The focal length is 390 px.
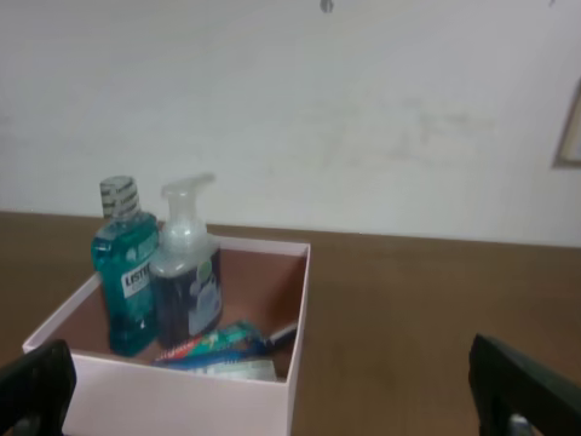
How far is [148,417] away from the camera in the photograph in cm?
27.8

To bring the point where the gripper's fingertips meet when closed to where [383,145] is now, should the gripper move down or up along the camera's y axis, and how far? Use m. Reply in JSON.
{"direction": "up", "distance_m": 0.143}

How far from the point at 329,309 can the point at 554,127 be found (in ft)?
1.341

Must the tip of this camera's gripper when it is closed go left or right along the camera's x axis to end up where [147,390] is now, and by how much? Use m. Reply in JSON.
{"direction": "left", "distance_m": 0.092}

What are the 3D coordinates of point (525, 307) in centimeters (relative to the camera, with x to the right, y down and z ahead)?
(28.1, 10.7, 49.0)

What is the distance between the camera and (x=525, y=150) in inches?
23.03

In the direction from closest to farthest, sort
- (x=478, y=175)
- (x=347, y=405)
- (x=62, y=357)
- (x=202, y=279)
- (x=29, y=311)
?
(x=62, y=357), (x=347, y=405), (x=202, y=279), (x=29, y=311), (x=478, y=175)

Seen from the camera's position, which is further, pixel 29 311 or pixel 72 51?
pixel 72 51

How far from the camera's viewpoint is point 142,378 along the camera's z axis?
25.9 cm

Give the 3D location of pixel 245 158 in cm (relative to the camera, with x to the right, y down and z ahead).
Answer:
(-7.4, -9.6, 62.8)

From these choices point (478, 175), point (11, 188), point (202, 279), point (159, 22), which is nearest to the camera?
point (202, 279)

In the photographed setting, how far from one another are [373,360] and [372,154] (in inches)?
12.61

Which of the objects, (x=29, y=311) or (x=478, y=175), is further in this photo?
(x=478, y=175)

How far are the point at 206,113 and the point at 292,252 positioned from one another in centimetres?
30.2

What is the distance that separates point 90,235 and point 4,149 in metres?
0.236

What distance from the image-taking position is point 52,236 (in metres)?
0.602

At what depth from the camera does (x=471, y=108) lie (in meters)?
0.567

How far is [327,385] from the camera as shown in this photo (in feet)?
1.200

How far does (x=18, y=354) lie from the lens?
14.81 inches

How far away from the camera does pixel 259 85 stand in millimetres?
581

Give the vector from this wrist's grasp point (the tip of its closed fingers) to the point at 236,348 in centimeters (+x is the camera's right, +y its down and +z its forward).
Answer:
(-4.6, 9.4, 29.1)

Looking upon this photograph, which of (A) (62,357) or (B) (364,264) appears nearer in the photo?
(A) (62,357)

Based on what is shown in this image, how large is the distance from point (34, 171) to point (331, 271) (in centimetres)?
54.7

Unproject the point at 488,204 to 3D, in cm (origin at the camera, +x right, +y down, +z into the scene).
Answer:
(30.3, -2.1, 62.5)

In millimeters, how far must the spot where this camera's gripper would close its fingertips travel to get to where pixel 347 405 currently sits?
290

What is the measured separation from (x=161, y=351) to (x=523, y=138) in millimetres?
556

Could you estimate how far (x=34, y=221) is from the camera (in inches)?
25.61
